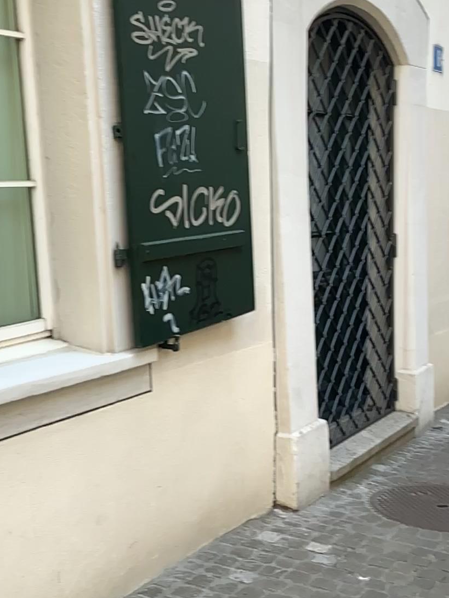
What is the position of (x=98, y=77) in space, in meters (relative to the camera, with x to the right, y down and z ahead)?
(-0.42, -0.74, 2.97)

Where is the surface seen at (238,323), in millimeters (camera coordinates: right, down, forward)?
(63, 111, 3886)

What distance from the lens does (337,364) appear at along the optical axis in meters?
4.76

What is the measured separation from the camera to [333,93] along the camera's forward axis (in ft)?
14.8

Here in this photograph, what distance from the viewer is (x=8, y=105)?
10.2 feet

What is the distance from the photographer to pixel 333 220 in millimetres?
4549

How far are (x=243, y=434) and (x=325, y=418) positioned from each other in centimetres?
92

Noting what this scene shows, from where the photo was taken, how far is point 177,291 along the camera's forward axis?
3.30m

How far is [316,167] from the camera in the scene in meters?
4.32

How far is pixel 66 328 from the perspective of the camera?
3.18 m

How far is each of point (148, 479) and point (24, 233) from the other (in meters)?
1.04

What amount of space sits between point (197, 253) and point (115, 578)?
4.13ft

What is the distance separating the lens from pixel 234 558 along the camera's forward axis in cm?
354

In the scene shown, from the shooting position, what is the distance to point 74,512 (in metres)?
2.97

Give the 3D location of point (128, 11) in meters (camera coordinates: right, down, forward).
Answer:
(-0.33, -0.97, 3.01)

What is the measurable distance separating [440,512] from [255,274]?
1.44 meters

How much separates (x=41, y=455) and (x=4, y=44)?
1.43m
